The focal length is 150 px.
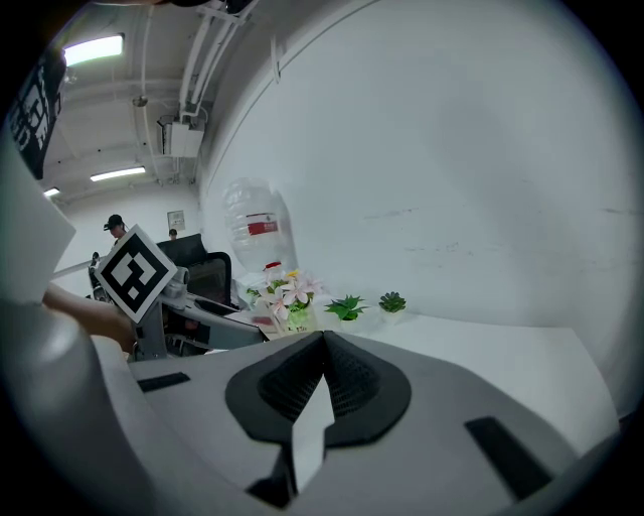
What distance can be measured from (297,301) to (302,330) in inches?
3.89

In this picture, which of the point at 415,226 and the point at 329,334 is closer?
the point at 329,334

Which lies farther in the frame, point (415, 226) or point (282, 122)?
point (282, 122)

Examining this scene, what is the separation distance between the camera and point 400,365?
6.1cm

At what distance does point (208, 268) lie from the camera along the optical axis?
2.354 feet

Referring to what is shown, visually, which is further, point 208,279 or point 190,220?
point 190,220

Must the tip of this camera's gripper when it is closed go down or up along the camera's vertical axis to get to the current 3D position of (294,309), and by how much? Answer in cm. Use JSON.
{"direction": "down", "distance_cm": 7.2}

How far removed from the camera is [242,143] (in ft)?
3.542

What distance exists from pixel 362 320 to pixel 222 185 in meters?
2.119

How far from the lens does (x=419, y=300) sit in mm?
431

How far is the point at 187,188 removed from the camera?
3289 mm

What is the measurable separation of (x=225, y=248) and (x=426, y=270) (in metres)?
2.314

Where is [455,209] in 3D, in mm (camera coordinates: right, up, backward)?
(352, 125, -319)

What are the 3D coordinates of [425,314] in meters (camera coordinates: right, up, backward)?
(0.329, -0.189, -0.418)

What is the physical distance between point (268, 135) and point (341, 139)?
0.621m

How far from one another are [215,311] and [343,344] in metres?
0.204

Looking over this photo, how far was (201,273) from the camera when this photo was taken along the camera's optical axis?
0.694 meters

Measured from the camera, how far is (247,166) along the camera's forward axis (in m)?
1.059

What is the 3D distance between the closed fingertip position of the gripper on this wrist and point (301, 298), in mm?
224

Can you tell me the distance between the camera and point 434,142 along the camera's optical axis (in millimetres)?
306

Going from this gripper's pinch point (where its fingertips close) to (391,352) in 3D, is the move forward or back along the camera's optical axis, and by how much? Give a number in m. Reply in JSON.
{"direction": "back", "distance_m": 0.031}

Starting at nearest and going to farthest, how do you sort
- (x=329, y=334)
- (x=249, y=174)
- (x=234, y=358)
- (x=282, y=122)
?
1. (x=234, y=358)
2. (x=329, y=334)
3. (x=282, y=122)
4. (x=249, y=174)

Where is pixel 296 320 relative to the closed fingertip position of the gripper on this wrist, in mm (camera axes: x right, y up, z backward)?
(-54, -95, -223)

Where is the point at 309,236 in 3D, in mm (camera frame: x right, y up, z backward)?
(-64, 95, -718)

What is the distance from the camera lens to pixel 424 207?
1.232 ft

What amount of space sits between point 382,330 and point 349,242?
12.94 inches

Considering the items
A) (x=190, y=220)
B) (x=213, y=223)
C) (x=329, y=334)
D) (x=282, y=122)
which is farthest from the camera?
(x=190, y=220)
